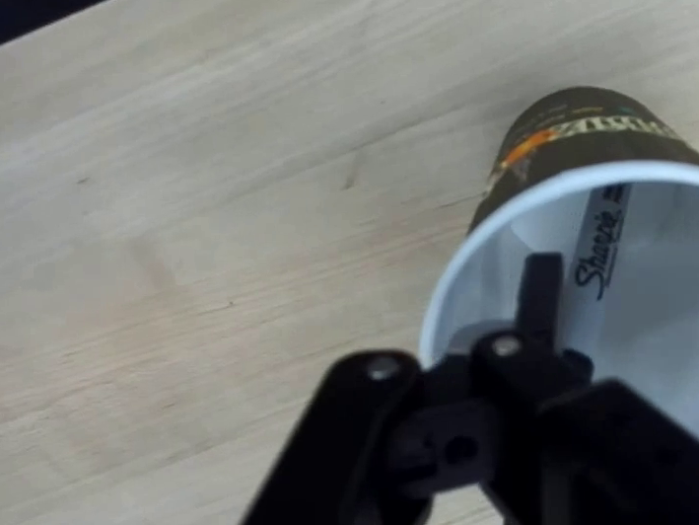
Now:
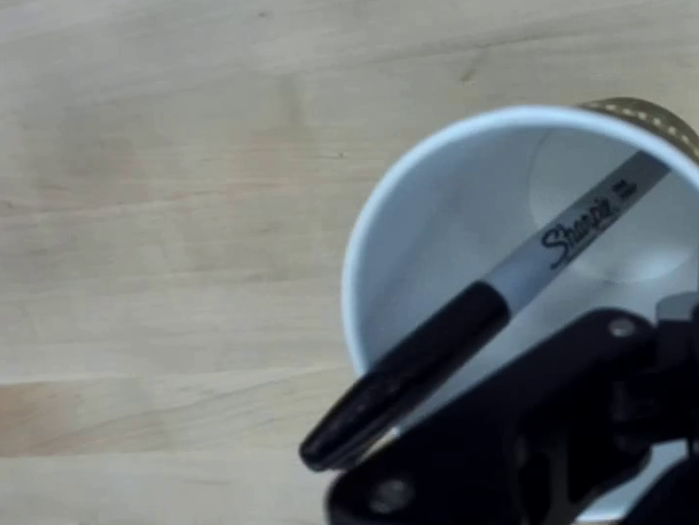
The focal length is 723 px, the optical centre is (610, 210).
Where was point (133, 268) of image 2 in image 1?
[20, 493]
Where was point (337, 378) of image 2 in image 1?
hidden
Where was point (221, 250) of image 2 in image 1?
[122, 441]
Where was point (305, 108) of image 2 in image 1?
[170, 266]
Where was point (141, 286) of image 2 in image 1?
[37, 508]
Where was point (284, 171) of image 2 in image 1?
[169, 338]
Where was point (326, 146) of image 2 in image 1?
[210, 299]
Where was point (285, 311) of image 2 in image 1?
[220, 477]
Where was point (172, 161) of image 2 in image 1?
[26, 368]
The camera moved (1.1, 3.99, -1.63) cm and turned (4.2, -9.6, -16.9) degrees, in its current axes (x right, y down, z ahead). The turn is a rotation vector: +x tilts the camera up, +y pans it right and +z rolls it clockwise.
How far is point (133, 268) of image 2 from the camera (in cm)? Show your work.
In image 1: (20, 493)
Lens distortion: small
Corrected for the turn = (20, 493) rotated by (-4.2, 9.6, 16.9) degrees = (132, 366)
Parallax in y = 366 − 268 = 98 px
Pixels from centre = 366 − 210 = 156 px
Depth = (focal length × move down − pixels from centre × move ahead) ÷ parallax = (723 × 3.99 − 156 × (-1.63)) ÷ 98 = (2884.77 − (-254.28)) ÷ 98 = 3139.05 ÷ 98 = 32.0 cm
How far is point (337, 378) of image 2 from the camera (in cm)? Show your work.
In image 1: hidden, so can't triangulate
Depth by eye ≈ 32.5 cm
